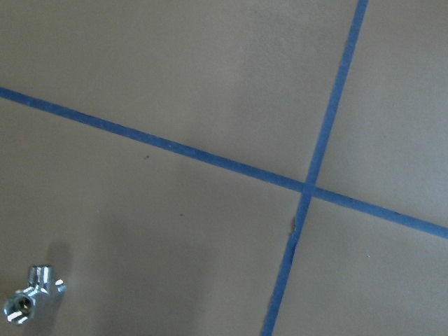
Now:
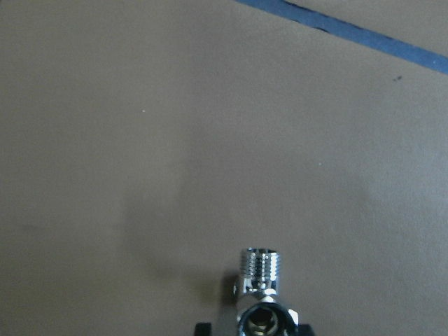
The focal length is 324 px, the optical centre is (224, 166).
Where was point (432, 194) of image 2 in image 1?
[165, 227]
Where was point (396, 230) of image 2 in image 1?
[143, 249]
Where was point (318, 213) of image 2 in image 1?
[96, 240]
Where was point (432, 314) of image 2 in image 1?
[164, 301]
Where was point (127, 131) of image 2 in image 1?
out of view
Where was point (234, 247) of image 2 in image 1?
[44, 261]
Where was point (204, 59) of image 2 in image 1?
[29, 148]
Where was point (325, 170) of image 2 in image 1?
[100, 214]
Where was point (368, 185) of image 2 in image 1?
[126, 222]
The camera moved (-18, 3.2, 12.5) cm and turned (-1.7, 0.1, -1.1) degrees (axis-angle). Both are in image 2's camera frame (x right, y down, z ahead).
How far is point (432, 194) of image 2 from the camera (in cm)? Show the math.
Same point in image 1: (165, 227)
Lens distortion: small
Corrected for the turn = (165, 227) rotated by (1.7, -0.1, 1.1) degrees = (164, 216)
Parallax in x = 164 - 432 = -268 px
Pixels from centre = 164 - 224 = -60 px
Depth = (focal length * move right - pixels from centre * move ahead) / parallax = (324 * (-18) - (-60) * 12.5) / (-268) = (-5832 - (-750)) / (-268) = -5082 / (-268) = 19.0 cm
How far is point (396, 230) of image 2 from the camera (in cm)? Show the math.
Same point in image 1: (143, 249)
Lens distortion: small
Corrected for the turn = (143, 249) rotated by (1.7, -0.1, 1.1) degrees = (141, 237)
Parallax in x = 141 - 396 = -255 px
Pixels from centre = 141 - 224 = -83 px
Depth = (focal length * move right - pixels from centre * move ahead) / parallax = (324 * (-18) - (-83) * 12.5) / (-255) = (-5832 - (-1037.5)) / (-255) = -4794.5 / (-255) = 18.8 cm
